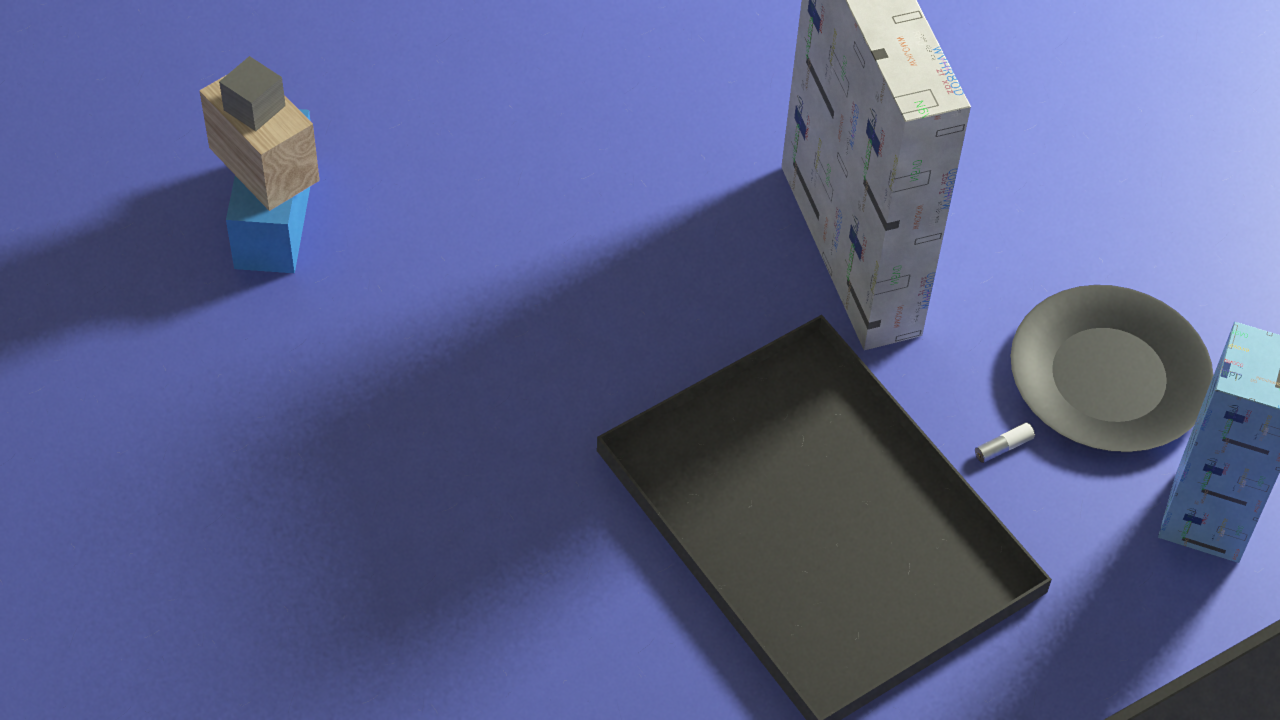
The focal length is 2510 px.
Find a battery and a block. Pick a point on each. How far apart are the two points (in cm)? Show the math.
Battery: pixel (1004, 443), depth ~ 205.2 cm
Block: pixel (252, 93), depth ~ 202.6 cm
Difference in the image plane ~ 67.2 cm
Depth difference = 205.2 - 202.6 = 2.6 cm
Straight-line distance = sqrt(difference in the image plane**2 + depth difference**2) = sqrt(67.2**2 + 2.6**2) = 67.3 cm
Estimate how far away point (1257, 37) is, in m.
2.335
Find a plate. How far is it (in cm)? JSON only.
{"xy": [1111, 367], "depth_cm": 211.0}
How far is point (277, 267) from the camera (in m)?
2.140
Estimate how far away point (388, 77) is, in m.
2.274
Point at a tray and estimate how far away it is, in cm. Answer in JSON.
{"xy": [822, 520], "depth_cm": 201.7}
